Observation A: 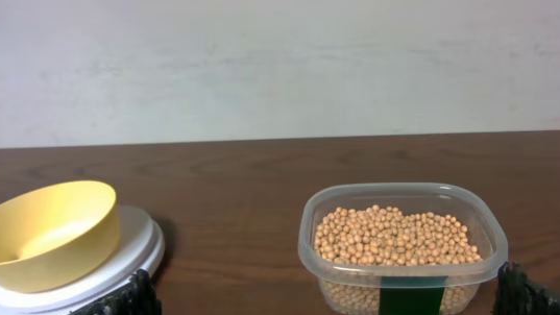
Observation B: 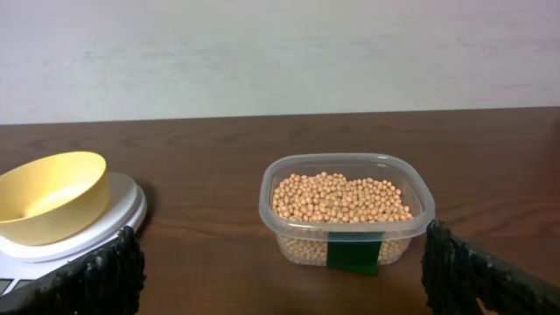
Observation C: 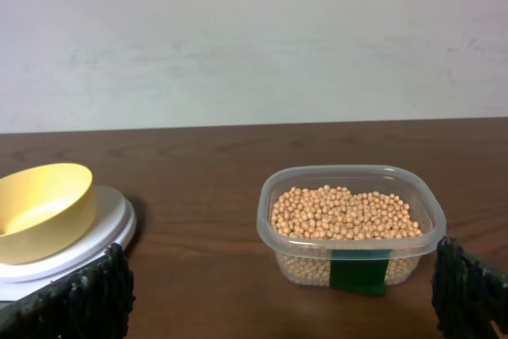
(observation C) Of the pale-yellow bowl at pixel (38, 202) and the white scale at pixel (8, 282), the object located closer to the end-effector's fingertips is the white scale.
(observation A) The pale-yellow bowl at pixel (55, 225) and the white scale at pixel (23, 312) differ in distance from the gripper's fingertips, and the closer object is the white scale.
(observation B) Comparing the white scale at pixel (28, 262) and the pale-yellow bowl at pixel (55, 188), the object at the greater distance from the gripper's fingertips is the pale-yellow bowl.
